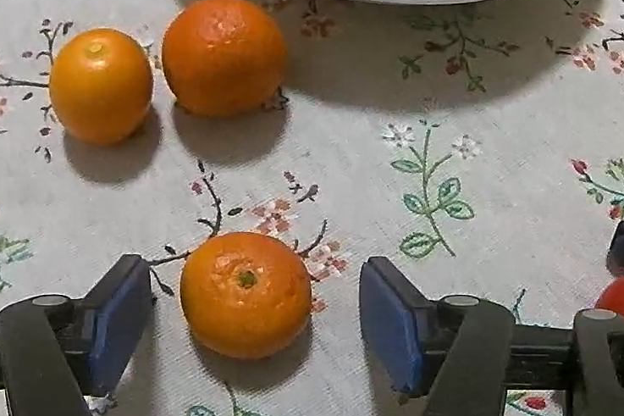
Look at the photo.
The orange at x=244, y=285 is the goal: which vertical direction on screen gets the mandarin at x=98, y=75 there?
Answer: down
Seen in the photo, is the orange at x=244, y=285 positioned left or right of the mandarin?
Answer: right
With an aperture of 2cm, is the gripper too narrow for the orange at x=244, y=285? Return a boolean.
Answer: true
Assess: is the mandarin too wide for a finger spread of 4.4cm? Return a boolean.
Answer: false
